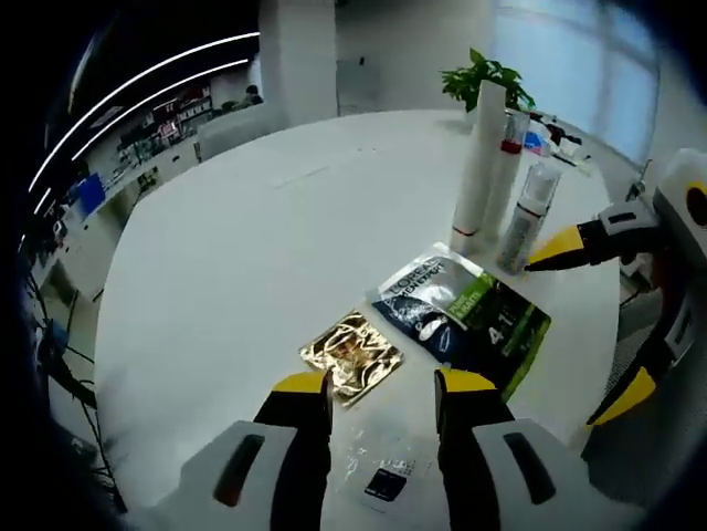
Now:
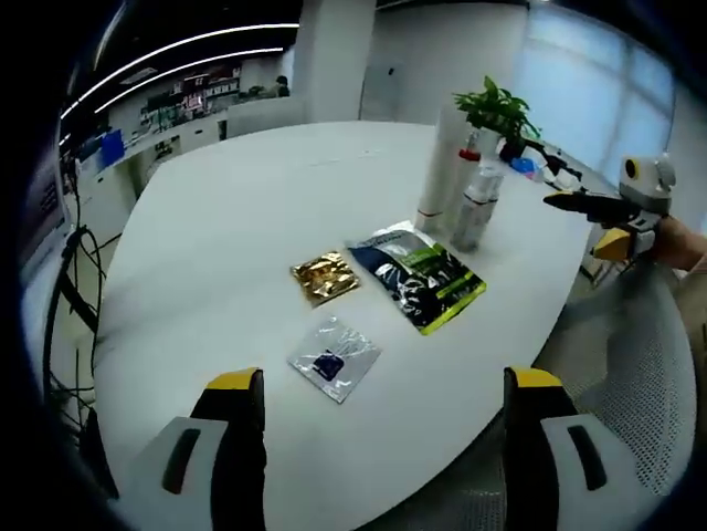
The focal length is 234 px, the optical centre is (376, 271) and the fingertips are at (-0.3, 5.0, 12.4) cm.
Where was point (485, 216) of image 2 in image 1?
[539, 226]
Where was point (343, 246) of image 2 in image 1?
[364, 300]
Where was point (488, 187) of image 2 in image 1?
[548, 193]
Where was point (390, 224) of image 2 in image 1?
[418, 251]
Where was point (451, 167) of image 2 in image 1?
[491, 168]
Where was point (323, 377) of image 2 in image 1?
[382, 499]
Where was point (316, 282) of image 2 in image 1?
[340, 369]
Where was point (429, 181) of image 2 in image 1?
[468, 191]
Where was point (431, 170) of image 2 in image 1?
[470, 174]
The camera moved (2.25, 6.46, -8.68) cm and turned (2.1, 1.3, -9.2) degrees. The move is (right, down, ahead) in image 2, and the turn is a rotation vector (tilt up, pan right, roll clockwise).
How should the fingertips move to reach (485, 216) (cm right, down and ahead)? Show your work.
In image 1: (539, 226)
Lens distortion: too large to triangulate
Estimated depth ≈ 29.5 cm
Right of the camera ≈ 15.2 cm
Down from the camera ≈ -7.7 cm
From the fingertips = (right, down, depth) - fingertips = (15.2, -7.7, 29.5) - (-0.3, 5.0, 12.4) = (15.5, -12.7, 17.1) cm
Is that point where the fingertips would close? no
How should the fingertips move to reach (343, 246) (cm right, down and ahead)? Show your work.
In image 1: (364, 300)
Lens distortion: small
Without the rotation = (364, 300) rotated by (-2.1, -1.3, 9.2) degrees = (353, 306)
Shift in y = 306 - 246 = 60 px
Pixels from centre = 306 - 271 = 35 px
Depth = (focal length · move down - pixels from centre · move ahead) / shift = (234 · 6.46 - 35 · (-8.68)) / 60 = (1511.64 - (-303.8)) / 60 = 1815.44 / 60 = 30.3 cm
Right of the camera ≈ -4.4 cm
Down from the camera ≈ -3.3 cm
From the fingertips = (right, down, depth) - fingertips = (-4.4, -3.3, 30.3) - (-0.3, 5.0, 12.4) = (-4.1, -8.3, 17.9) cm
Is that point where the fingertips would close? no
